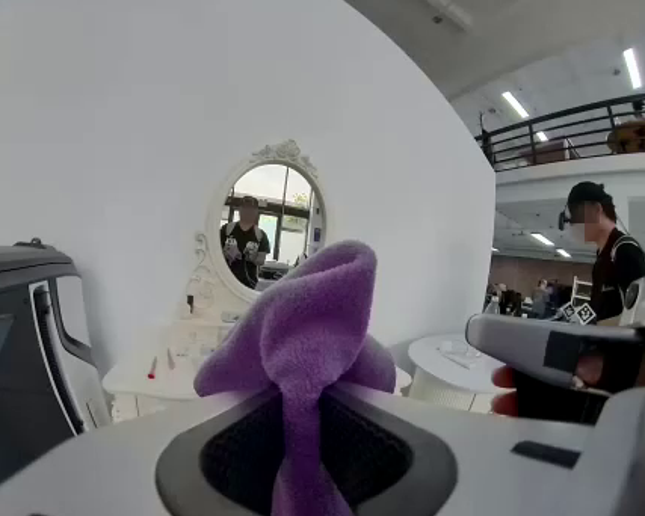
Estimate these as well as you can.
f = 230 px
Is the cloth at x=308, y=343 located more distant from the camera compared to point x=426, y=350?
no
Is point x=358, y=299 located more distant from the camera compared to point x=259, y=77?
no
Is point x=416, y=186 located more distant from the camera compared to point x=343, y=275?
yes
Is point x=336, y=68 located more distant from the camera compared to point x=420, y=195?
no
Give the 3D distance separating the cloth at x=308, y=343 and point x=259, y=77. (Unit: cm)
114.3
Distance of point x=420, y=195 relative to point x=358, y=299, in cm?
134.2
